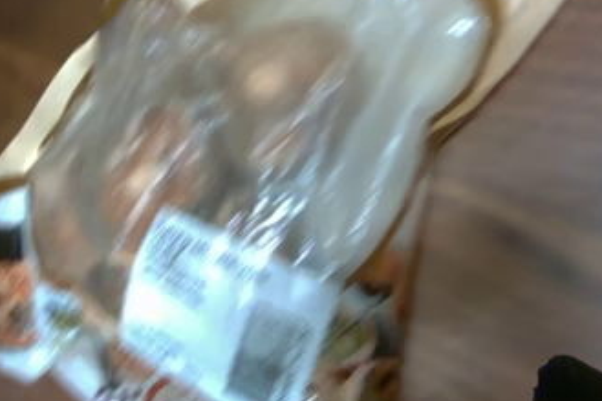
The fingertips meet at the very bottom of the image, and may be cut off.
How far in front of the end effector tip, along its axis, is the white barcode label at (227, 314)? Roughly is fine.
Answer:
4 centimeters
